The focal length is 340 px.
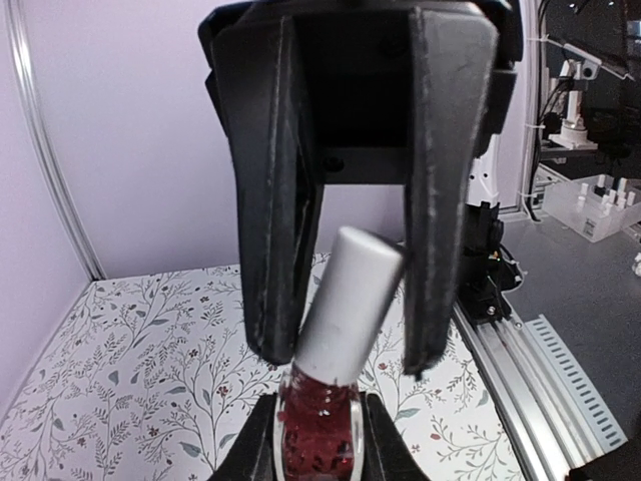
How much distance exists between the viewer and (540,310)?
431 mm

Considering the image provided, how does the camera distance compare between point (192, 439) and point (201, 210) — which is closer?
point (192, 439)

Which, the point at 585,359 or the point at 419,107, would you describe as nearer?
the point at 419,107

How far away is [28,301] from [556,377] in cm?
85.7

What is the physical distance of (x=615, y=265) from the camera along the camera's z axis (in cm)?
47.1

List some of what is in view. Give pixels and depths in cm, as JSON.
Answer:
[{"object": "cap", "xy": [351, 301], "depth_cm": 6.7}, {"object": "bottle", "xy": [315, 441], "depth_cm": 6.6}]

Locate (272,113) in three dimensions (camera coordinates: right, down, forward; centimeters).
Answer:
(-0.9, -2.5, 6.8)

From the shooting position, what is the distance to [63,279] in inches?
23.49

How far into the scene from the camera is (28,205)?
51.3cm

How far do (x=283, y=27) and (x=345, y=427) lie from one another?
0.314 ft

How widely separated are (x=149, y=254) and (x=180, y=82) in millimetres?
378

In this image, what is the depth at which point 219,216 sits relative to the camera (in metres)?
0.666

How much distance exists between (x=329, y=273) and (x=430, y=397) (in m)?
0.357

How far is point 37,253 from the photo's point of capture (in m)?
0.526

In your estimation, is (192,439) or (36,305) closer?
(192,439)

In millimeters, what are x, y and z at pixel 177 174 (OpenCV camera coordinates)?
(-271, -119, 618)

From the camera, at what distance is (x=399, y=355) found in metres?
0.415

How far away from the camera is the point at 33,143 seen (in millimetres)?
529
